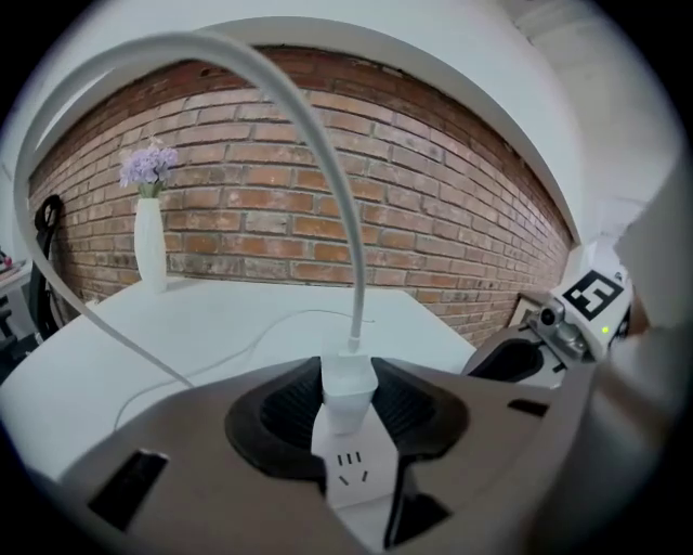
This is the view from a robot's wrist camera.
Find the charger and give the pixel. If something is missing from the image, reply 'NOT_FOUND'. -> (350, 383)
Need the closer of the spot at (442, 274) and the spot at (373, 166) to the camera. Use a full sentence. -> Out of the spot at (442, 274) and the spot at (373, 166), closest to the camera is the spot at (373, 166).
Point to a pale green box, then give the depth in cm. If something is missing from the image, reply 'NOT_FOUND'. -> NOT_FOUND
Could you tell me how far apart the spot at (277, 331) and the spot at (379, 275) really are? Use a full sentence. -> Going straight from the spot at (277, 331) to the spot at (379, 275) covers 33.7 centimeters.
